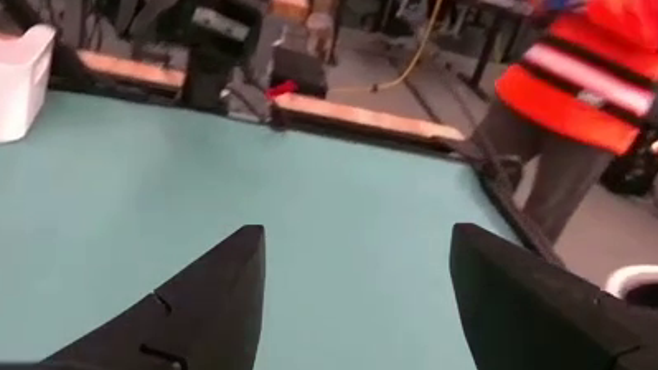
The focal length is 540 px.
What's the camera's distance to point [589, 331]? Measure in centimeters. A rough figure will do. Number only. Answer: 7
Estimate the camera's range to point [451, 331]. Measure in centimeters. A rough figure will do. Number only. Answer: 42
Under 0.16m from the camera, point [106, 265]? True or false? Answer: False.
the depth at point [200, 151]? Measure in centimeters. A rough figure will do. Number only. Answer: 57
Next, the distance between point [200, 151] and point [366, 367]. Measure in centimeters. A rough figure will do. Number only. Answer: 31
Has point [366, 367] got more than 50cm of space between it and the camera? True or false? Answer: False.
